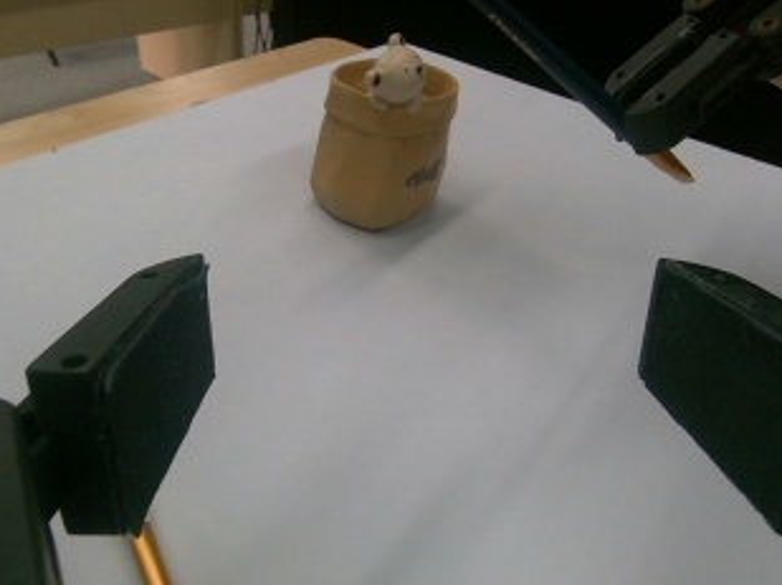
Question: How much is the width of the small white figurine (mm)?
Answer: about 26 millimetres

